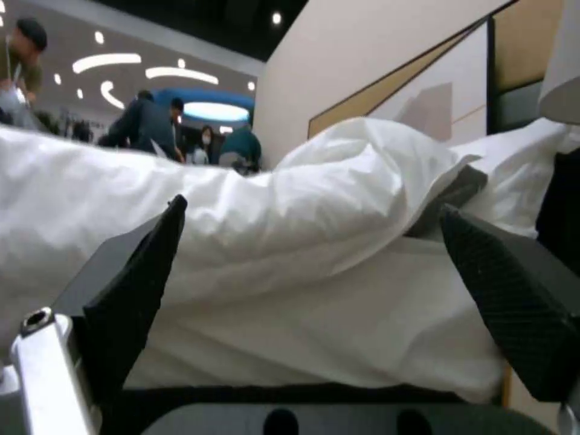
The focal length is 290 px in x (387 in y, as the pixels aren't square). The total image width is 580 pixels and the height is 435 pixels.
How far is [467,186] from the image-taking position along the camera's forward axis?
2.171ft

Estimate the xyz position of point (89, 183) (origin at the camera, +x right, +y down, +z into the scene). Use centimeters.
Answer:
(-23.6, -2.9, 33.8)

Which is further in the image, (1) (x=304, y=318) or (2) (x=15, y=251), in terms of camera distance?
(1) (x=304, y=318)

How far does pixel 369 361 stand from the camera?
1.603ft

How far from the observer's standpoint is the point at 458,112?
0.963 metres

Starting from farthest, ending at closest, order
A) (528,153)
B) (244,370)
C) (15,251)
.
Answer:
(528,153), (244,370), (15,251)

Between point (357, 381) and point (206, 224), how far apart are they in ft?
1.050

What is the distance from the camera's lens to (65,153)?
347mm

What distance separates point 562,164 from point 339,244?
0.643 meters

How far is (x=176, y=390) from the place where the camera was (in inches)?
16.05

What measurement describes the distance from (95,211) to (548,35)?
107.6 centimetres

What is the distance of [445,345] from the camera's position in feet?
1.793

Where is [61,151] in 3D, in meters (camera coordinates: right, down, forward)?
(-0.276, -0.059, 0.348)

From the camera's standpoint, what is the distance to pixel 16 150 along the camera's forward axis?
32.6 centimetres

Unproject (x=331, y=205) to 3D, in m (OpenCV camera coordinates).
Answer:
(0.058, -0.012, 0.435)

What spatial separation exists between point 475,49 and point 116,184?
1.055m

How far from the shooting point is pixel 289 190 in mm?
421

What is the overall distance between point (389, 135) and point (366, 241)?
0.706 ft

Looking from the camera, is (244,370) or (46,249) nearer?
(46,249)

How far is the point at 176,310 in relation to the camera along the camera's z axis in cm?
35.7

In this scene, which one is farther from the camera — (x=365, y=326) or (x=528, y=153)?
(x=528, y=153)

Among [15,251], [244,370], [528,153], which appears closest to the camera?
[15,251]

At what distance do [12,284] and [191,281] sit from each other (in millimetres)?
170
